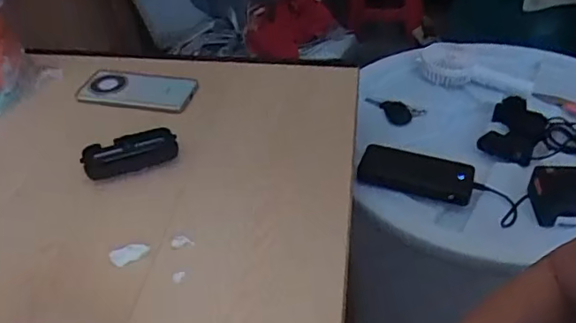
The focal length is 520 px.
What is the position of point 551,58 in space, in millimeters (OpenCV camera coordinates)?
(499, -195, 990)

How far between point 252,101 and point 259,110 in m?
0.020

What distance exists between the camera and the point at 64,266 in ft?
1.776

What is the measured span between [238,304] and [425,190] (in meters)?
0.353

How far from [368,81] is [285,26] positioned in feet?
1.306

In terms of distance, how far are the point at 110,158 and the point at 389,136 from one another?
1.515 feet

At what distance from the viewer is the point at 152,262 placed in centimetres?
54.0

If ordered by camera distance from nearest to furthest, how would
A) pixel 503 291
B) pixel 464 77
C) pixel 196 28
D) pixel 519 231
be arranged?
pixel 503 291 → pixel 519 231 → pixel 464 77 → pixel 196 28

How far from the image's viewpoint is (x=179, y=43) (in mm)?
1417

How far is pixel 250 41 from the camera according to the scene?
4.391ft

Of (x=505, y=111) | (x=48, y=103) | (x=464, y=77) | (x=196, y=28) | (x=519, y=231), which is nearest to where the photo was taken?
(x=519, y=231)

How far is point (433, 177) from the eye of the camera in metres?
0.748

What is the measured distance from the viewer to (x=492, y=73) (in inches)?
38.38

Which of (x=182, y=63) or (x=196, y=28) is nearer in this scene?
(x=182, y=63)

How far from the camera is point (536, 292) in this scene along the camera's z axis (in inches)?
16.23

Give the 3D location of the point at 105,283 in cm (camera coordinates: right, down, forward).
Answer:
(-18.7, 12.5, 53.5)

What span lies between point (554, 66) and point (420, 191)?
0.446 meters

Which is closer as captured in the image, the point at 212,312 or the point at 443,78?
the point at 212,312

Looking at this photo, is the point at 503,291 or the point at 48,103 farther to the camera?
the point at 48,103

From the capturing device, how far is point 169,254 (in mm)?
537

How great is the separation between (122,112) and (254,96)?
196mm

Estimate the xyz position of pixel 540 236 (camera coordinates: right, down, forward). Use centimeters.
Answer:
(33.2, 9.8, 68.8)

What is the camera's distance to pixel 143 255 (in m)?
0.534
